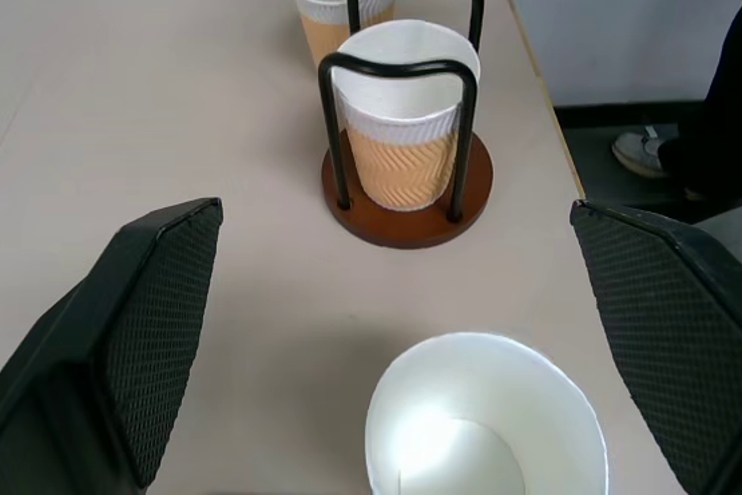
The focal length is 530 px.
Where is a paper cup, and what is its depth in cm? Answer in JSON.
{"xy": [471, 415], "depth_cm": 23.9}
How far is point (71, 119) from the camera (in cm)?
39.4
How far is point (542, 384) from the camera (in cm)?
18.8
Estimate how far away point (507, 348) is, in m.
0.186
